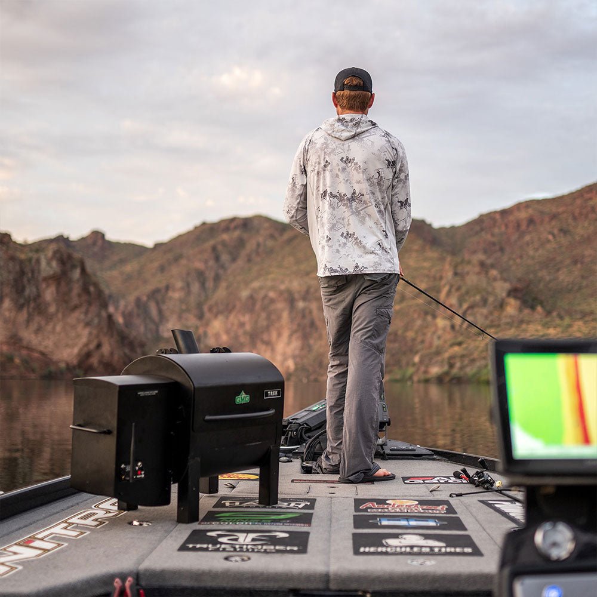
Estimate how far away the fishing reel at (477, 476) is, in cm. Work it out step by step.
Edges: (453, 476), (484, 460)
Actual span ≈ 15.9 cm
Apparent span = √((484 - 453)² + (476 - 460)²) = 35 px
Focal length ≈ 680 px
Depth = focal length · actual span / apparent span = 680 · 15.9 / 35 = 308.9 cm
